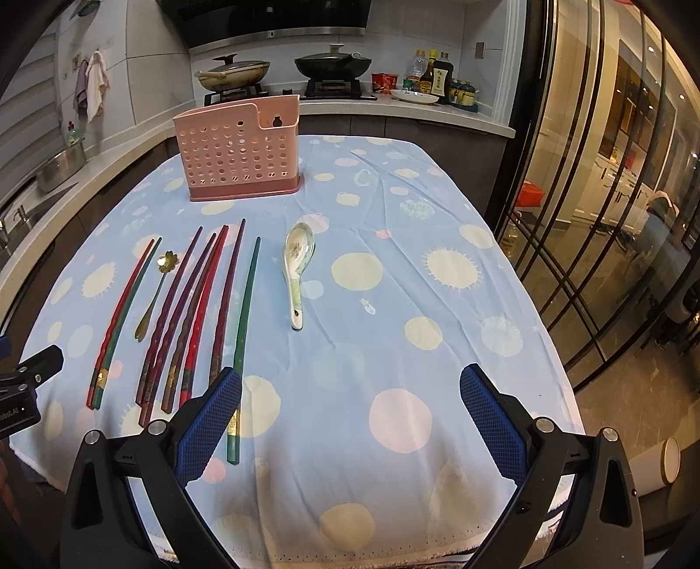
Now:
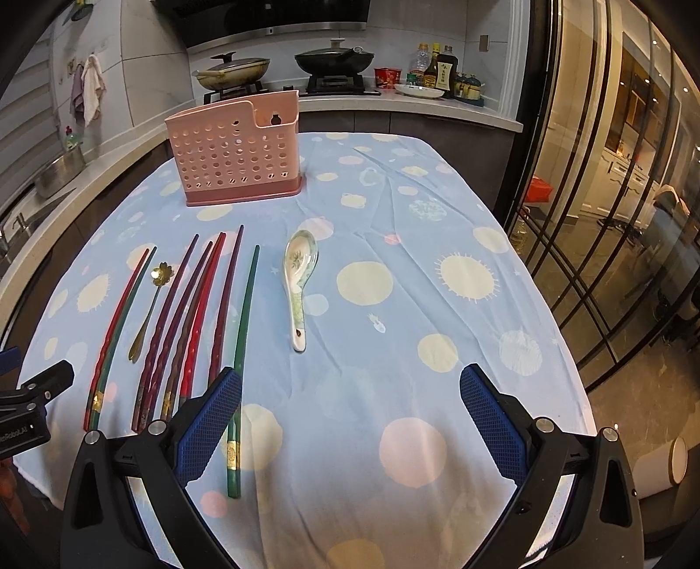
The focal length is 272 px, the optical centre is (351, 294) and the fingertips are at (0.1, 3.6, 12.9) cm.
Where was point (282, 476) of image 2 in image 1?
[279, 441]
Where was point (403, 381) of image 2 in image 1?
[391, 356]
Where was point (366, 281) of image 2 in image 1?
[358, 269]
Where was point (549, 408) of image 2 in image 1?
[529, 387]
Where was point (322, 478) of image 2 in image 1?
[316, 444]
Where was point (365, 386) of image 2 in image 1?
[356, 360]
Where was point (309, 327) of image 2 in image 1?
[306, 308]
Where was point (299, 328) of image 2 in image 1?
[297, 309]
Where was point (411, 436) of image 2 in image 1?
[399, 406]
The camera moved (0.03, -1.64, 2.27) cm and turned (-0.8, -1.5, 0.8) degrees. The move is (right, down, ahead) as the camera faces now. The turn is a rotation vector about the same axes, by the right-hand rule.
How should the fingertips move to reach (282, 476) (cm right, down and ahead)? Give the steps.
In image 1: (279, 441)
Lens distortion: too large to triangulate
Depth ≈ 13.7 cm
Right of the camera ≈ -4.3 cm
Down from the camera ≈ 11.3 cm
From the fingertips = (right, down, depth) − fingertips = (-4.3, 11.3, 13.7) − (0.1, 3.6, 12.9) = (-4.4, 7.7, 0.8) cm
Is that point where the fingertips would close? no
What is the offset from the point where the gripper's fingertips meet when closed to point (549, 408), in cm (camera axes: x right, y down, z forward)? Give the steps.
In image 1: (529, 387)
Lens distortion: too large to triangulate
Depth ≈ 16.2 cm
Right of the camera ≈ 16.0 cm
Down from the camera ≈ 9.2 cm
From the fingertips = (right, down, depth) − fingertips = (16.0, 9.2, 16.2) − (0.1, 3.6, 12.9) = (15.9, 5.6, 3.3) cm
Is that point where the fingertips would close? no
